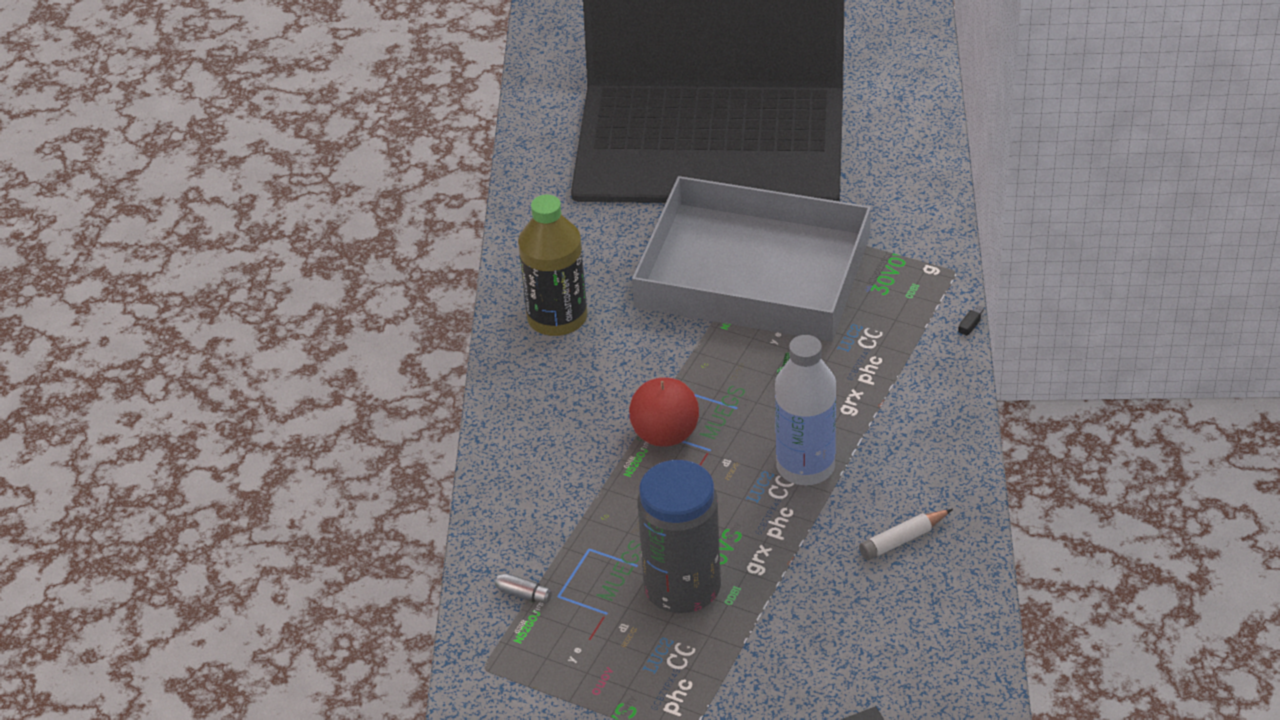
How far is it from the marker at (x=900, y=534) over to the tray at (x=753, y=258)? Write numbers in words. forty-three centimetres
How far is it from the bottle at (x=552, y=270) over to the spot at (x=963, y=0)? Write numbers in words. one hundred sixty-six centimetres
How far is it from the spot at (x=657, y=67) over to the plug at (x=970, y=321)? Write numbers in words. fifty-three centimetres
